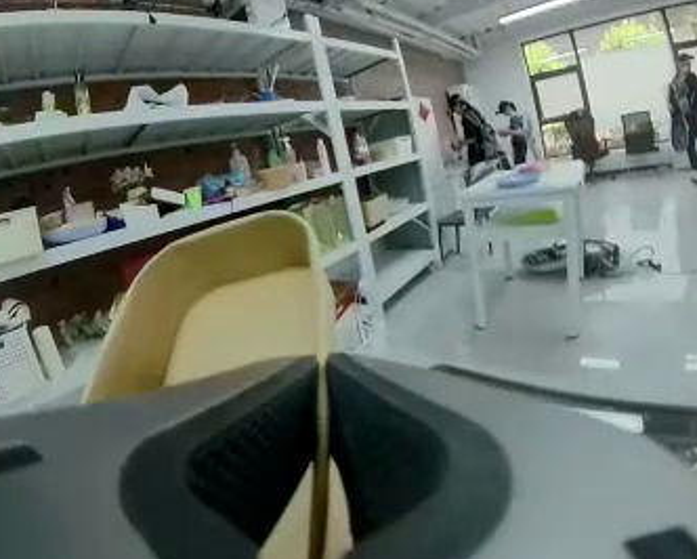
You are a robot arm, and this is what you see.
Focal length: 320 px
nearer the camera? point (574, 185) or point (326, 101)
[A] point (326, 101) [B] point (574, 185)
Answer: [B]
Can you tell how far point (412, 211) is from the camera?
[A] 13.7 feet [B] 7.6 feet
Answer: [B]
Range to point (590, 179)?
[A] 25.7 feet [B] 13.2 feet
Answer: [B]
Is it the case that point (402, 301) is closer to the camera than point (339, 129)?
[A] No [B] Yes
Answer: [A]
